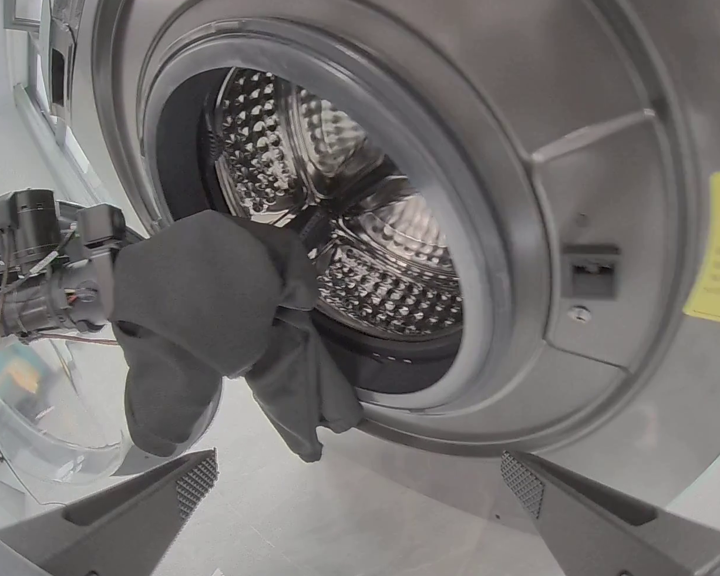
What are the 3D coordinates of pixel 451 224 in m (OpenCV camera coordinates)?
(0.036, -0.025, 0.116)

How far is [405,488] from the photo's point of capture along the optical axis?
471 mm

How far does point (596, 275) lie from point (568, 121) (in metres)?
0.055

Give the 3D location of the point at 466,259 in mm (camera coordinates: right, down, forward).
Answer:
(44, -12, 123)

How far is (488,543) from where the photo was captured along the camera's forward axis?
347 millimetres

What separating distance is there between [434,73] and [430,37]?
1.2 centimetres

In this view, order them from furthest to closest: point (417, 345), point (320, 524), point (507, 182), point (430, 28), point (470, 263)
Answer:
point (320, 524)
point (417, 345)
point (470, 263)
point (507, 182)
point (430, 28)

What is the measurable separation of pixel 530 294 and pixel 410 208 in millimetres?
396

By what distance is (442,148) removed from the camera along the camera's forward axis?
0.099 metres

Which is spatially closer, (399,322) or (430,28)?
(430,28)

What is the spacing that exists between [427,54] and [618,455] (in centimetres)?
22.7

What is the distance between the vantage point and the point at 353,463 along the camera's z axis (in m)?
0.552

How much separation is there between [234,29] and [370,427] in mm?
370

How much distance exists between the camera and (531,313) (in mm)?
124

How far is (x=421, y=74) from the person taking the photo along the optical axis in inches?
3.46

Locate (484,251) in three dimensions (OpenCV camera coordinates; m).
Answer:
(0.049, -0.015, 0.116)

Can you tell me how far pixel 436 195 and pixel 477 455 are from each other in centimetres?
23.1

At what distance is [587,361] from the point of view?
0.118 meters

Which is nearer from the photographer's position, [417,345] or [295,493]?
[417,345]

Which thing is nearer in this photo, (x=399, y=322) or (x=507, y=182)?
(x=507, y=182)

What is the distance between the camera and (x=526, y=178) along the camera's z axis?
0.304ft

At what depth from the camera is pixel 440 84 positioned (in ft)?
0.287

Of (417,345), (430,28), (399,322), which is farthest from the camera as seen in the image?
(399,322)
